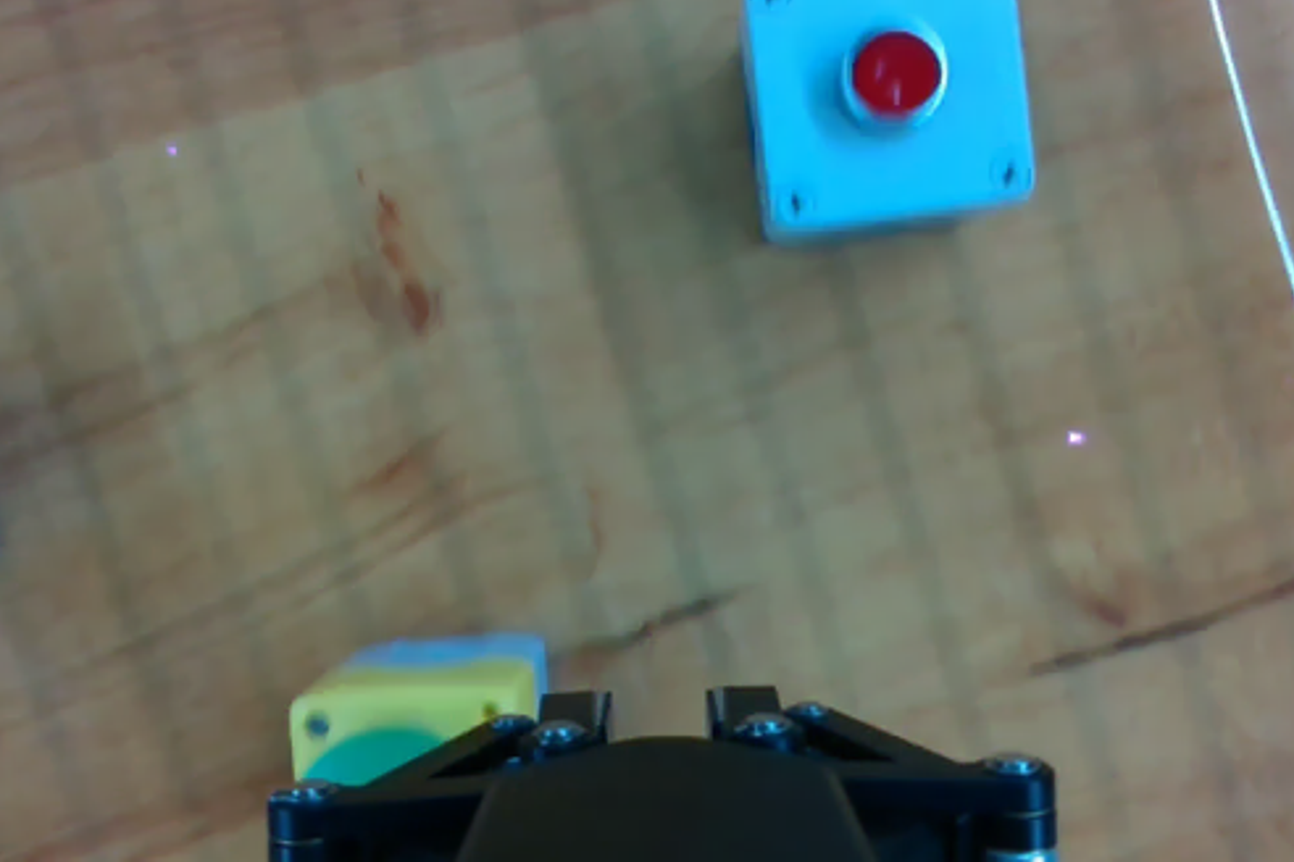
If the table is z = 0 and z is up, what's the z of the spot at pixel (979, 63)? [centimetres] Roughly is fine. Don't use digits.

Nine centimetres

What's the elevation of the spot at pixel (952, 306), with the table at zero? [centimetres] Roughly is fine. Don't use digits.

Zero centimetres

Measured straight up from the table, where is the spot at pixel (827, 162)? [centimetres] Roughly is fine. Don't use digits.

Eight centimetres

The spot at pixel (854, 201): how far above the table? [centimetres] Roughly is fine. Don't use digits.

Eight centimetres

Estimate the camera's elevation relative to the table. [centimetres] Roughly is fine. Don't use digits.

Forty-two centimetres

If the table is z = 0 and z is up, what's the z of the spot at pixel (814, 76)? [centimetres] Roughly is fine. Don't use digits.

Eight centimetres

